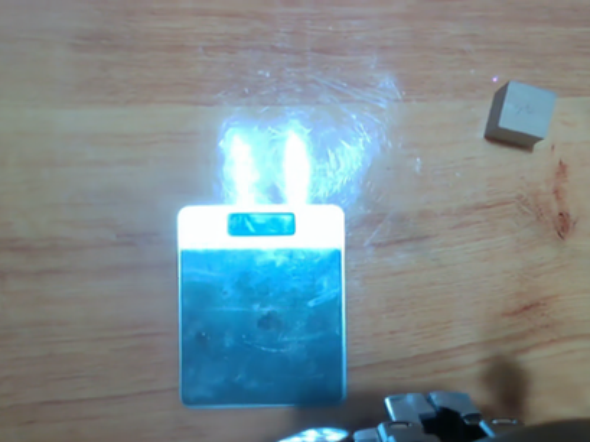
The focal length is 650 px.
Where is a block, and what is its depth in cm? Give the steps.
Position in the image: (522, 101)
Endpoints: (513, 143), (528, 85)
Size in pixels = sqrt((528 - 513)^2 + (143 - 85)^2) = 60 px
Real size: about 3.5 cm
Depth = focal length * real size / size in pixels = 650 * 3.5 / 60 = 37.9 cm
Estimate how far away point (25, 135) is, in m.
0.418
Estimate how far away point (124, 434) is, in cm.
41.6
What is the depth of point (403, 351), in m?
0.423
